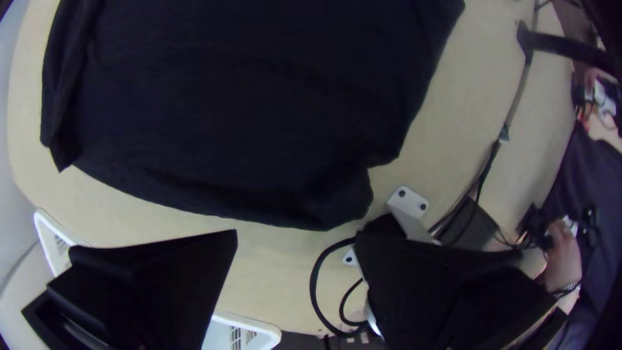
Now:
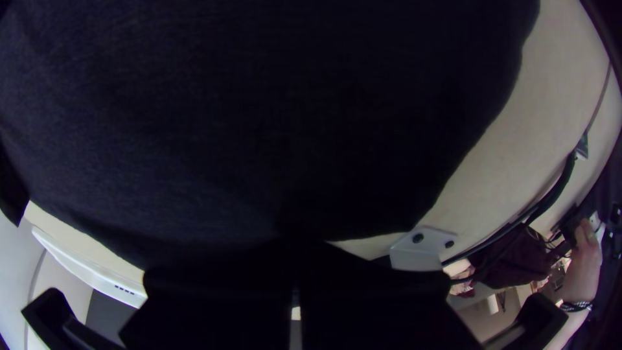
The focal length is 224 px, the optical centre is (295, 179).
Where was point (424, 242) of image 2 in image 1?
[405, 197]
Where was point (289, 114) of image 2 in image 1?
[348, 107]
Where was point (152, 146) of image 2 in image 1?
[287, 112]
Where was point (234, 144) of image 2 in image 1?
[326, 117]
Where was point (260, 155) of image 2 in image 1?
[334, 123]
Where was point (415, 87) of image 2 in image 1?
[389, 101]
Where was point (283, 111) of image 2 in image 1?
[346, 106]
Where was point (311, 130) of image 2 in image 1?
[355, 115]
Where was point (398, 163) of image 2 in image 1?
[386, 133]
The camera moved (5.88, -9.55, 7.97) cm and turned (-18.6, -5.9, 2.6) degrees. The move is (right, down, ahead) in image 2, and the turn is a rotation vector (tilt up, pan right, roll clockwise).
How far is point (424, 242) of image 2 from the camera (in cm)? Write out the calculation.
Same point in image 1: (405, 197)
Lens distortion: too large to triangulate
Depth by eye ≈ 12.1 cm
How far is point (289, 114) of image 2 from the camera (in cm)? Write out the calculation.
Same point in image 1: (348, 107)
Lens distortion: small
Without the rotation = (348, 107) rotated by (18.6, 5.9, -2.6) degrees = (380, 6)
Parallax in y = 6 - 114 = -108 px
Pixels from centre = 6 - 179 = -173 px
Depth = (focal length · move down - pixels from centre · move ahead) / parallax = (224 · (-9.55) - (-173) · 7.97) / (-108) = (-2139.2 - (-1378.81)) / (-108) = -760.39 / (-108) = 7.0 cm
